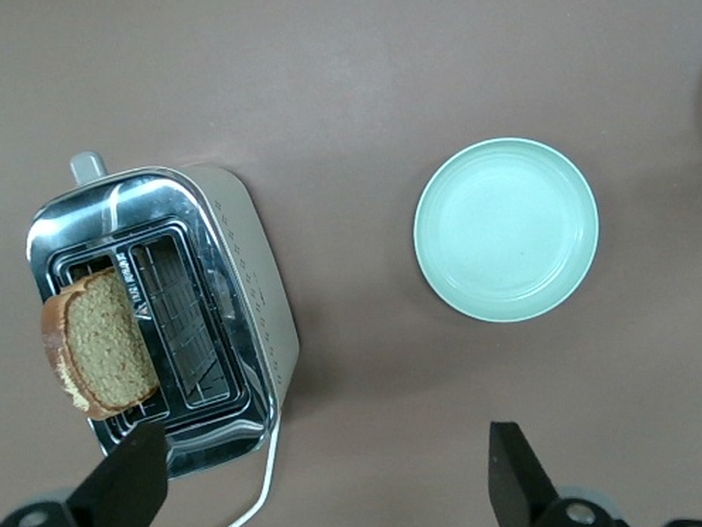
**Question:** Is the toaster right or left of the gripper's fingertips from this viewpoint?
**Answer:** Left.

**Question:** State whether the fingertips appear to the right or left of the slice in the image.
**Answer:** Right.

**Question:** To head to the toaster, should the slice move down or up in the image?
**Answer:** Up.

